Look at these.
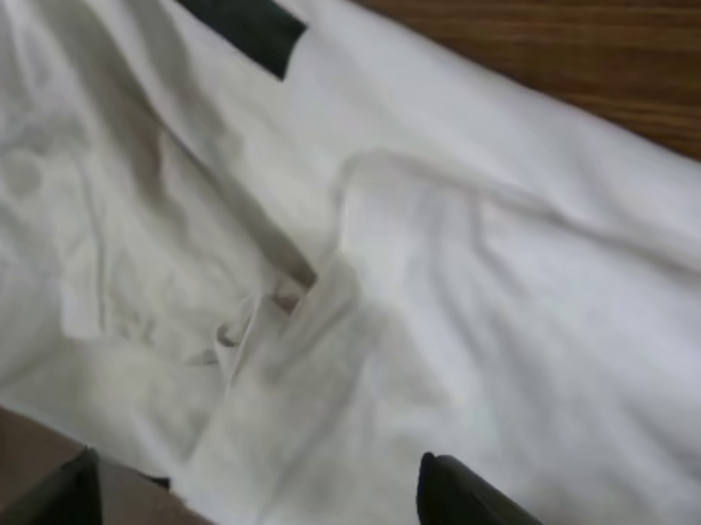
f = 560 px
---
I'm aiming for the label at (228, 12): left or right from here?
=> Left.
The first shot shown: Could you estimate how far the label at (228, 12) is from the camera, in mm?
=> 201 millimetres.
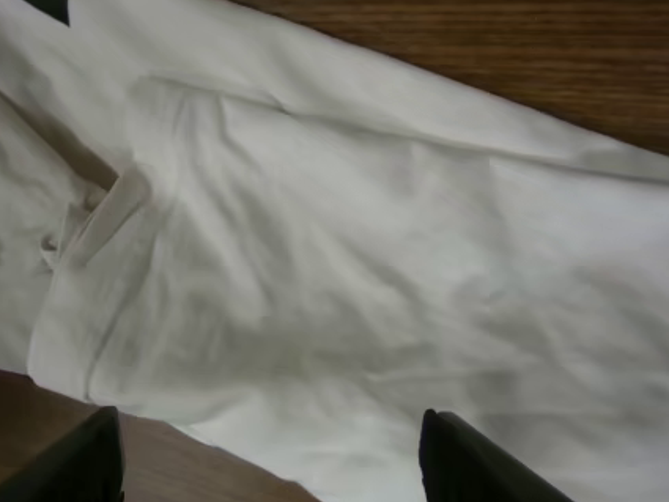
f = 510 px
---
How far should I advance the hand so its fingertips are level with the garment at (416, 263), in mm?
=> 93 millimetres.
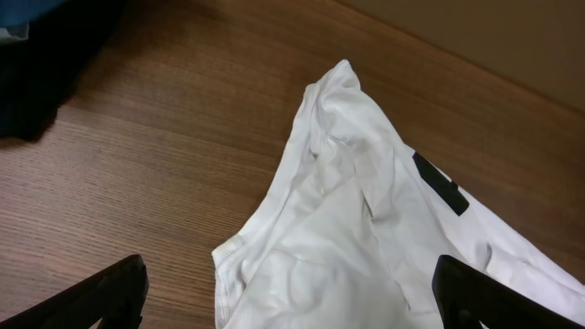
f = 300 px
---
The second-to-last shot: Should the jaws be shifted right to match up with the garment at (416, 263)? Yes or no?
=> Yes.
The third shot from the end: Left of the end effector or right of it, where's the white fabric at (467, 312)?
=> Right.
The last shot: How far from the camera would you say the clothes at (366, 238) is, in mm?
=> 282 millimetres.
